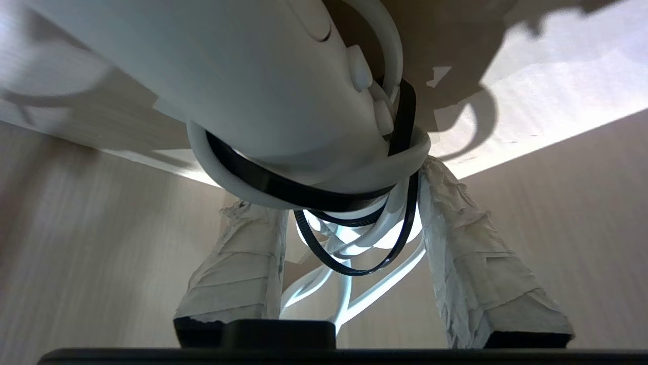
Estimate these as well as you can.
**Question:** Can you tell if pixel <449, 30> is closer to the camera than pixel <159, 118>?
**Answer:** yes

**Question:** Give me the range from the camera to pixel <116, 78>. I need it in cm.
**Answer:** approx. 10.2 cm

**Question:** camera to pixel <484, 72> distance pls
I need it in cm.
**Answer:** approx. 10.8 cm

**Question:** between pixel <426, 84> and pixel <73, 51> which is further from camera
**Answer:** pixel <426, 84>

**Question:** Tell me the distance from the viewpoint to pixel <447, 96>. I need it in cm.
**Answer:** approx. 11.8 cm

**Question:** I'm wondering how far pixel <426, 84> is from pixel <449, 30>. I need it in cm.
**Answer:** approx. 2.3 cm

